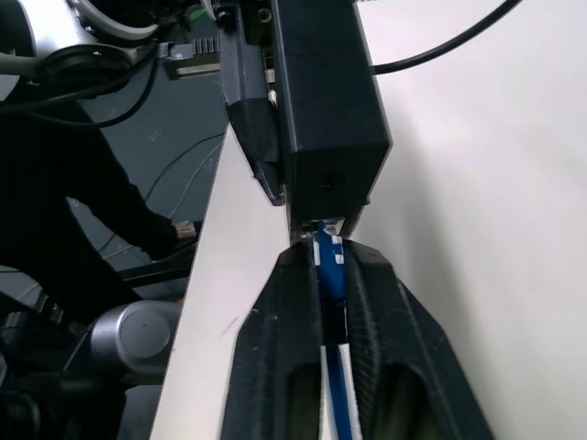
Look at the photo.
Work out whether pixel column 362, row 309 or pixel column 456, row 307 is the more distant one.

pixel column 456, row 307

Please tell me whether pixel column 462, row 324 or pixel column 365, row 313 is farther from the camera.

pixel column 462, row 324

At what distance from the camera does pixel column 63, row 421 appear? [centimeters] Just the number.

32.5

how far is pixel column 176, row 380 from pixel column 362, row 309 in real life
[centimeters] Just the number.

18.5

What's the depth of pixel column 387, row 321 in this frame? [centimeters] Just the number.

6.5

